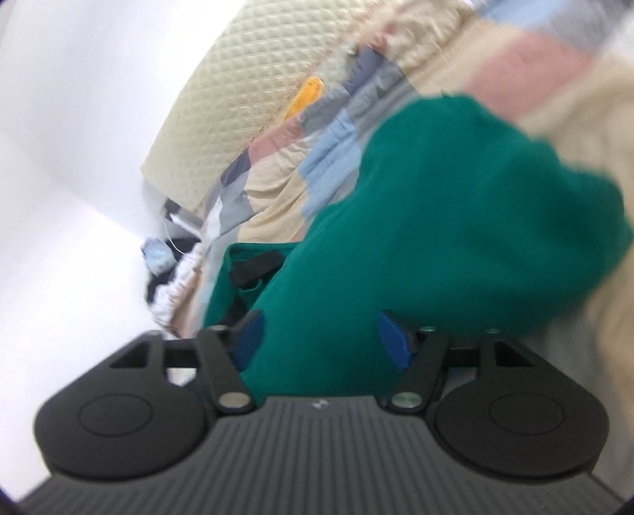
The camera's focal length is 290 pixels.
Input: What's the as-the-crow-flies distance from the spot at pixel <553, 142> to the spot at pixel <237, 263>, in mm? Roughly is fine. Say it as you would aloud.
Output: Four hundred thirty-three millimetres.
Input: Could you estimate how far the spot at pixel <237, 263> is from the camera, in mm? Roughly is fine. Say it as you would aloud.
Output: Four hundred twenty-nine millimetres.
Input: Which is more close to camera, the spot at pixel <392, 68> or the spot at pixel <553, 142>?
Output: The spot at pixel <553, 142>.
